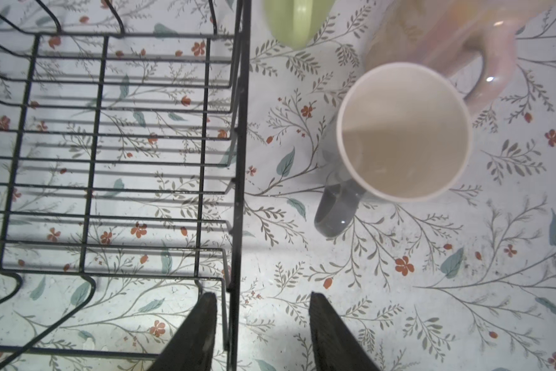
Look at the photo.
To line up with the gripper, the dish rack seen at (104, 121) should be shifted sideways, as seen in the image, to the right.
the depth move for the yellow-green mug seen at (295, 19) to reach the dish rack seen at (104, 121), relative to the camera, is farther
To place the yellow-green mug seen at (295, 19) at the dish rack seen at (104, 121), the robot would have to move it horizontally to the left in the image.
